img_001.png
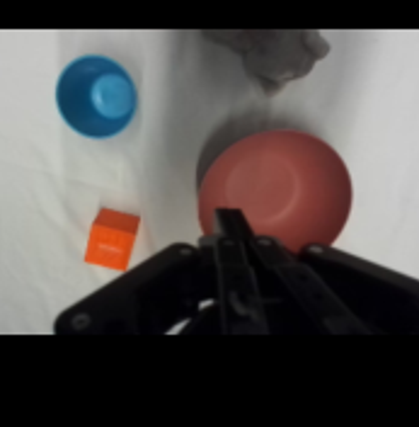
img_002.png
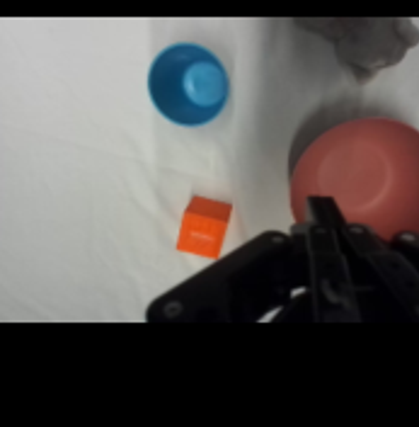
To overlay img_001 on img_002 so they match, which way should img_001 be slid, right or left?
Right
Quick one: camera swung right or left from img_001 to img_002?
Left
